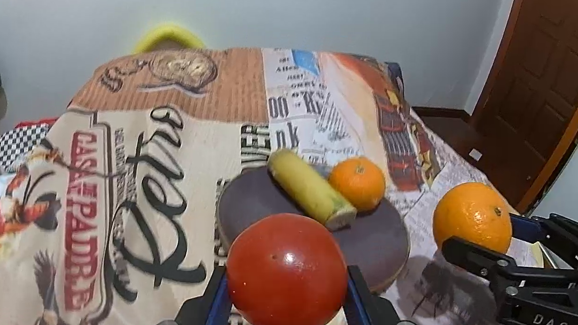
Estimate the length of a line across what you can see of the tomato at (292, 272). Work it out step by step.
True size ≈ 4.5 cm
Edge pixels: (227, 283), (345, 264)
Apparent size = √((345 − 227)² + (283 − 264)²) = 120 px
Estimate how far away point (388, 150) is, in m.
0.409
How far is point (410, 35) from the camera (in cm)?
136.2
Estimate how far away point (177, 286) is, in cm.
22.0
